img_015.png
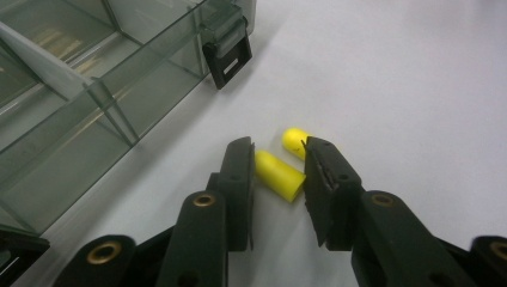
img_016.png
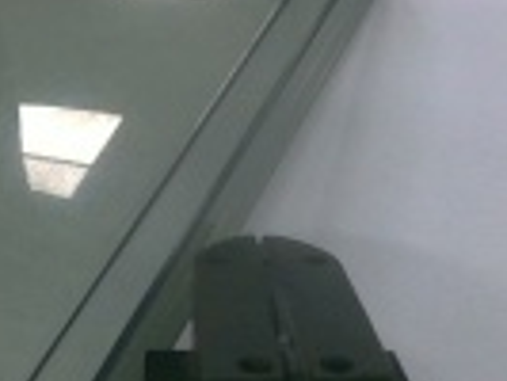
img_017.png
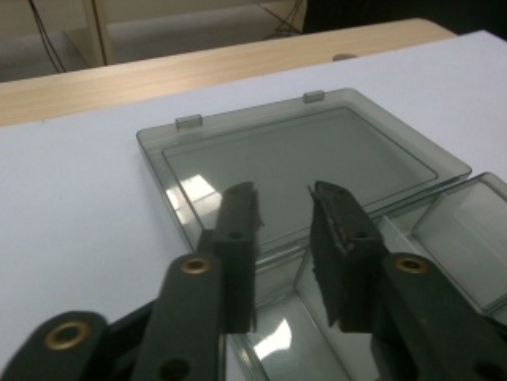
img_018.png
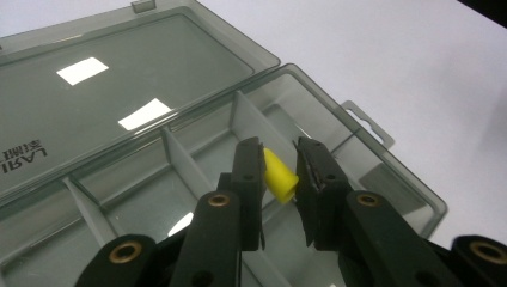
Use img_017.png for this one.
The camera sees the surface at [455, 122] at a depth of 33.9 centimetres.
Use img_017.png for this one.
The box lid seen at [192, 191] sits 23.5 centimetres from the camera.
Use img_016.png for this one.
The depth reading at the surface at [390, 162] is 12.9 centimetres.
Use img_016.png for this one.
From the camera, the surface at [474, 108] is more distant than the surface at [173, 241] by 2.5 centimetres.
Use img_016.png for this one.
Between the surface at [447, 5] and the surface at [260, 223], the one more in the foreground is the surface at [260, 223].
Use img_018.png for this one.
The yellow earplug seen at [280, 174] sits 9.0 centimetres from the camera.
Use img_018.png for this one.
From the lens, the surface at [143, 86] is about 19.5 centimetres away.
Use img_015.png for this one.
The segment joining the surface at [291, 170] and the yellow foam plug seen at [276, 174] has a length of 0.6 centimetres.
